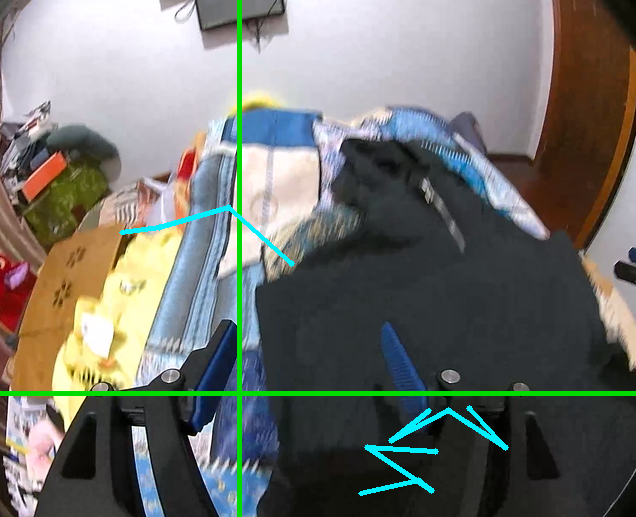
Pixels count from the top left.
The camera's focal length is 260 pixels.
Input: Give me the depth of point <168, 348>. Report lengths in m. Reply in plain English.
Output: It's about 0.285 m away.
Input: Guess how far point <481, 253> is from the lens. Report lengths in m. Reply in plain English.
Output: Estimated at 0.263 m.
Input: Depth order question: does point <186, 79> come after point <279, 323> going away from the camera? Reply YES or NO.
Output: YES
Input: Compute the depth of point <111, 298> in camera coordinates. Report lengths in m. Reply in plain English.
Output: About 0.323 m.
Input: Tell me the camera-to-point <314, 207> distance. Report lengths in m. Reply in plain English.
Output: Point <314, 207> sits about 0.480 m away.
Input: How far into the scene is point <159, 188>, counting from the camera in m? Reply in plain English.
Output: The camera is 0.697 m from point <159, 188>.
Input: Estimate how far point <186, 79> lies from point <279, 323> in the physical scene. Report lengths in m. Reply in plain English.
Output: I'd say 1.268 m.
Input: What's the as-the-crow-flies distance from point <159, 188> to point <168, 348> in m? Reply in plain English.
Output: Somewhere around 0.616 m.
